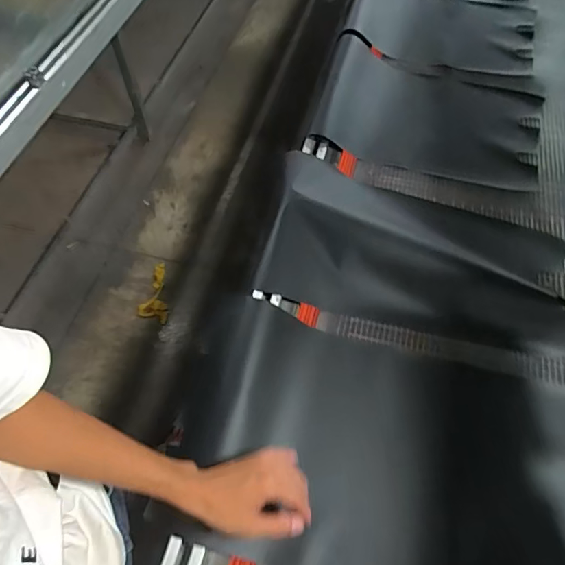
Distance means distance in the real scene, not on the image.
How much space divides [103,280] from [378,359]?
4.098 ft

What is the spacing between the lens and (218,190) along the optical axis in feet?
6.38

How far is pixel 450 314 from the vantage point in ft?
2.51

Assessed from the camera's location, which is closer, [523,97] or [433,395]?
[433,395]

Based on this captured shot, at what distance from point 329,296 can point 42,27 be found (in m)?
1.19

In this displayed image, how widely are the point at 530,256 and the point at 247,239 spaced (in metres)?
1.10

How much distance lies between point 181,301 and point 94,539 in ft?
3.93

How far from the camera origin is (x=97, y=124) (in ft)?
6.59

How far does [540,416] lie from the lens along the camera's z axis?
70.3 centimetres

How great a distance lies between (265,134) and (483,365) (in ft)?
5.56

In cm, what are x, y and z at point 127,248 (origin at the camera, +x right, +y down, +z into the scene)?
(-62.0, -13.6, 176.6)

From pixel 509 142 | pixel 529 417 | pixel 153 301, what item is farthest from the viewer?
pixel 153 301

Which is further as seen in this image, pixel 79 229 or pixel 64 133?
pixel 64 133

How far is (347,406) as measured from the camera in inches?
30.89

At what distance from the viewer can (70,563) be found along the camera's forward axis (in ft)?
1.46

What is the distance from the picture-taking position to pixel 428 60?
1250 millimetres

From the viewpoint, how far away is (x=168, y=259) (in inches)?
69.02

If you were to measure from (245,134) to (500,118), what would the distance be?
1.41 metres

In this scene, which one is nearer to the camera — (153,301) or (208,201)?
(153,301)

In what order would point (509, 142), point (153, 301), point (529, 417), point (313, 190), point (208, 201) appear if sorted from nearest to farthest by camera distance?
point (529, 417) → point (313, 190) → point (509, 142) → point (153, 301) → point (208, 201)

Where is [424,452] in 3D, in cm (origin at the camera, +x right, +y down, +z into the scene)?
(24.0, 28.8, 74.7)

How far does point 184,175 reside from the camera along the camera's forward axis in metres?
1.94

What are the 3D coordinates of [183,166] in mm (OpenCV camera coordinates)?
(-440, -516, 1956)
